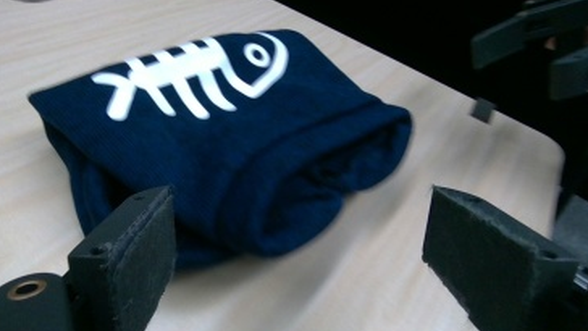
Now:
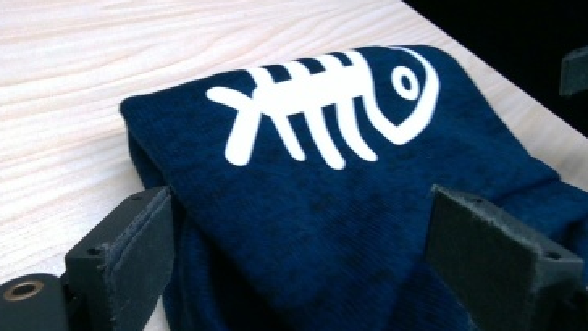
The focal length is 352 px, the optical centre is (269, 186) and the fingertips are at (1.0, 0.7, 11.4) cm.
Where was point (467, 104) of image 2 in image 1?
[312, 64]
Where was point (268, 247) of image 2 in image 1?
[141, 163]
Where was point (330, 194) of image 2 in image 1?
[194, 133]
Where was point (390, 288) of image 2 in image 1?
[225, 173]
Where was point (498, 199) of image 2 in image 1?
[326, 119]
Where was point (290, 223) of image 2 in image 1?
[159, 149]
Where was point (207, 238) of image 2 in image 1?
[98, 166]
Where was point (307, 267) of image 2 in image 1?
[171, 172]
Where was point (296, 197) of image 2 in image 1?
[166, 136]
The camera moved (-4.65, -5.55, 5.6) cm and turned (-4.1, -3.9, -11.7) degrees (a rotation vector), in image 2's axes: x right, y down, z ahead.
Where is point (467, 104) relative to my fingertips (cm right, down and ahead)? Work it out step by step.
Match in image 1: (312, 64)
Lens distortion: small
Without the rotation = (312, 64) rotated by (4.1, 3.9, 11.7) degrees = (366, 48)
Shift in x = 366 - 467 = -101 px
Pixels from centre = 366 - 269 = 97 px
Depth = (focal length × move right - pixels from centre × move ahead) / shift = (352 × (-4.65) - 97 × 5.6) / (-101) = (-1636.8 - 543.2) / (-101) = -2180 / (-101) = 21.6 cm
Right of the camera = (x - centre x) × depth / focal length = (467 - 269) × 21.6 / 352 = 12.2 cm
Down from the camera = (y - centre y) × depth / focal length = (104 - 186) × 21.6 / 352 = -5.0 cm
Offset = (right, down, depth) - fingertips = (12.2, -5.0, 21.6) - (1.0, 0.7, 11.4) = (11.2, -5.7, 10.2) cm
Between the fingers? no
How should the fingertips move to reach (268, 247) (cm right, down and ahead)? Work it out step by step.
Match in image 1: (141, 163)
Lens distortion: small
Without the rotation = (141, 163) rotated by (4.1, 3.9, 11.7) degrees = (176, 116)
Shift in y = 116 - 247 = -131 px
Pixels from centre = 116 - 186 = -70 px
Depth = (focal length × move down - pixels from centre × move ahead) / shift = (352 × (-5.55) - (-70) × 5.6) / (-131) = (-1953.6 - (-392)) / (-131) = -1561.6 / (-131) = 11.9 cm
Right of the camera = (x - centre x) × depth / focal length = (268 - 269) × 11.9 / 352 = 0.0 cm
Down from the camera = (y - centre y) × depth / focal length = (247 - 186) × 11.9 / 352 = 2.1 cm
Offset = (right, down, depth) - fingertips = (0.0, 2.1, 11.9) - (1.0, 0.7, 11.4) = (-1.0, 1.4, 0.5) cm
Between the fingers? maybe
